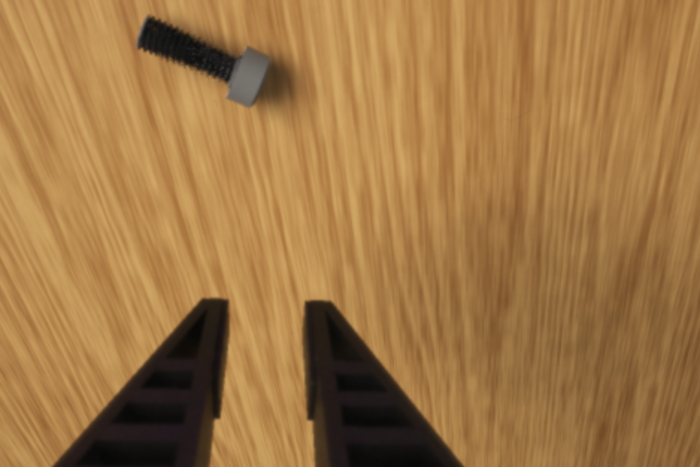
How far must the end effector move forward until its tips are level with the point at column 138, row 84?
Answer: 72 mm
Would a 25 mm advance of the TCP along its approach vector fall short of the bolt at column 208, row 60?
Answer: Yes
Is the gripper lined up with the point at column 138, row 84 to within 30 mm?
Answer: No
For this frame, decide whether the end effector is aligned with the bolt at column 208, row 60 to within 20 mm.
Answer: No
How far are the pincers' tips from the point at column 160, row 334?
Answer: 109 mm
